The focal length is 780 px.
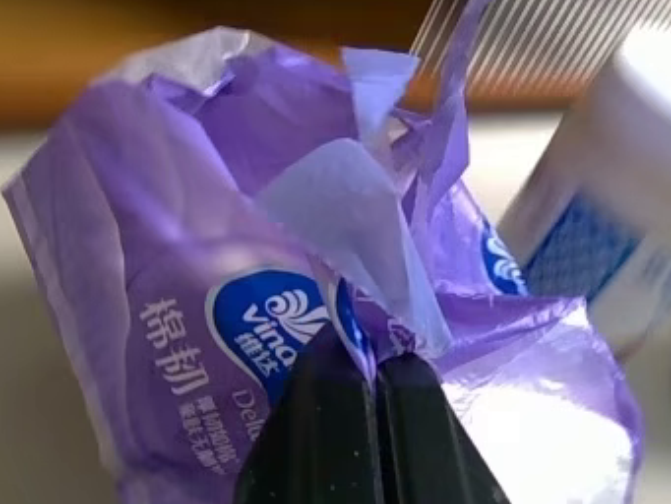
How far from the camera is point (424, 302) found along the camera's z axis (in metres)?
0.10

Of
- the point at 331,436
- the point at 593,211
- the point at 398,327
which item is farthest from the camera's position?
the point at 593,211

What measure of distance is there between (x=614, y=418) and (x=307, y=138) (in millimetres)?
69

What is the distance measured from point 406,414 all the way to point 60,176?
7.9cm

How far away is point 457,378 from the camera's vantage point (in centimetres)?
11.3

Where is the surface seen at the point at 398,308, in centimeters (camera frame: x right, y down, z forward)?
(0.8, 0.7, 10.3)

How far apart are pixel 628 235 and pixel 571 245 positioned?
16 millimetres

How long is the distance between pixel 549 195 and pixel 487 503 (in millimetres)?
155

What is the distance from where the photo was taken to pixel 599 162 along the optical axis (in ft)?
0.67

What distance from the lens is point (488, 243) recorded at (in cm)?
13.7

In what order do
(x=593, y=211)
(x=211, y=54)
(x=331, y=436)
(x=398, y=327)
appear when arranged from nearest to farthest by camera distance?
(x=331, y=436) < (x=398, y=327) < (x=211, y=54) < (x=593, y=211)

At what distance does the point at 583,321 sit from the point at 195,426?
62mm

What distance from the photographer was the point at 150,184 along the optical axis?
0.407 feet

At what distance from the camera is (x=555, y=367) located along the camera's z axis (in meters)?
0.12

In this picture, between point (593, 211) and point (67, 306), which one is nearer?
point (67, 306)

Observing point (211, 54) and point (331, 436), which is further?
point (211, 54)

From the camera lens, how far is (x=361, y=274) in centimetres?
10.4

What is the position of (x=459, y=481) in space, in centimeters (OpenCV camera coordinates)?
(1.2, 2.3, 7.6)

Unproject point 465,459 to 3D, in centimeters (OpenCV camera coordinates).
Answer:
(1.3, 2.1, 7.9)

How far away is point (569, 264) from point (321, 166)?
0.13 metres

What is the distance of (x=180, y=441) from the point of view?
0.11 m

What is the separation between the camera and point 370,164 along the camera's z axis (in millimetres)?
105
